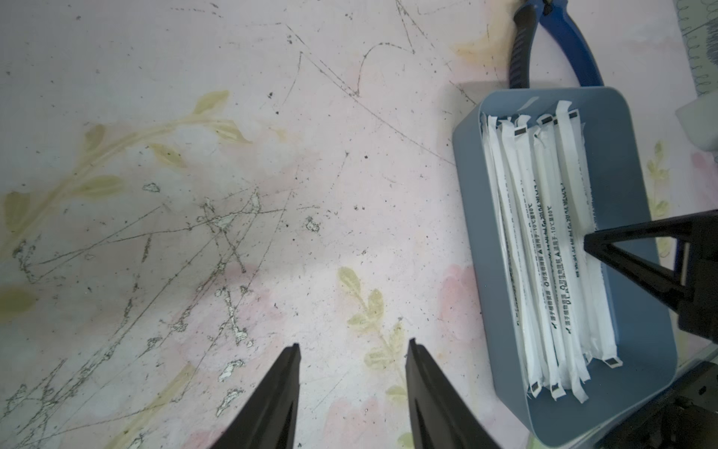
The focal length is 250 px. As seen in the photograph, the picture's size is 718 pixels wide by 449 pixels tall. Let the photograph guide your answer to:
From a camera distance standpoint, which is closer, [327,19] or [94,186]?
[94,186]

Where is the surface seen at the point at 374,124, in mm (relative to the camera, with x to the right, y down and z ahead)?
(17, -77, 219)

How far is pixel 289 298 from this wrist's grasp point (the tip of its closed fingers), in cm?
10.7

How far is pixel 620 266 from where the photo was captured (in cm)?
22.1

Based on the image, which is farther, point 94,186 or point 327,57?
point 327,57

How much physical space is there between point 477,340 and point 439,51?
25.7cm

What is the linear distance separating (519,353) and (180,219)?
26.8 cm

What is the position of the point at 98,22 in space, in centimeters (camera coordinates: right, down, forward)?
(-17.5, -12.6, 17.1)

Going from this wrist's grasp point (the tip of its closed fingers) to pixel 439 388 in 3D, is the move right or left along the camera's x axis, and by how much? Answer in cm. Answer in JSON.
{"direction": "right", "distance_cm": 2.4}

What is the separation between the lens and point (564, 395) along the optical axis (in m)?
0.230

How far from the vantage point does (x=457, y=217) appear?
0.766ft

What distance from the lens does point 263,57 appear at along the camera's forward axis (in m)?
0.198

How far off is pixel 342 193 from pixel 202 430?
182mm

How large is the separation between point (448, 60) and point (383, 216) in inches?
6.29

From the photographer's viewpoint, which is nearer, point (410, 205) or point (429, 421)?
point (429, 421)

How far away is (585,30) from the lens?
0.983 ft

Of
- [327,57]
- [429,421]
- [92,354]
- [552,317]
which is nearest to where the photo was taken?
[429,421]

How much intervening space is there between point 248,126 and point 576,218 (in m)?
0.318

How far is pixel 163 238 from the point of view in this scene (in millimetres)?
171

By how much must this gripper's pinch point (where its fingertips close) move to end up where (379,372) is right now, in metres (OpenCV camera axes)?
(0.020, 0.065, 0.108)

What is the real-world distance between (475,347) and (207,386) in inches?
8.54

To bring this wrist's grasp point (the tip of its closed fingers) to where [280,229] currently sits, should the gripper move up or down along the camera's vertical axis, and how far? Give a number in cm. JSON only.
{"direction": "up", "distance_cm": 4.3}

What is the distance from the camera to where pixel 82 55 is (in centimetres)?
16.7

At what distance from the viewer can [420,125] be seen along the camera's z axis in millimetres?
231

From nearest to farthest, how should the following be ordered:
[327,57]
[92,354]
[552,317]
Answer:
[92,354] → [327,57] → [552,317]

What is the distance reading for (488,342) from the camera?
0.747ft

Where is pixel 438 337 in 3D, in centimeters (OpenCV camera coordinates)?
(7.3, 9.6, 21.9)
